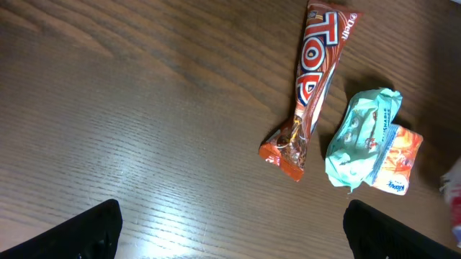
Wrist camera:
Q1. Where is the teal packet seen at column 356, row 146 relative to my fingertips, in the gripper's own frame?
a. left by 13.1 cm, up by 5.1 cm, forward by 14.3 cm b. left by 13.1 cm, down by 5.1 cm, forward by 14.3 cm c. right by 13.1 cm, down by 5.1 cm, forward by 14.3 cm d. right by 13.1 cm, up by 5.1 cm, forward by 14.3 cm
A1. c

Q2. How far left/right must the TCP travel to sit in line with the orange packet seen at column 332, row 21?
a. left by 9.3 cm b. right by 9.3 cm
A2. b

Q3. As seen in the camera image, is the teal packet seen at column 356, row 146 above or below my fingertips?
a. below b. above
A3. b

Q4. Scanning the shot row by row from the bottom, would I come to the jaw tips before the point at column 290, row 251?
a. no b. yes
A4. a

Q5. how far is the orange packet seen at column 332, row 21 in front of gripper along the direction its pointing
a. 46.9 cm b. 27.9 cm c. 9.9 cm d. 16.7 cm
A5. d

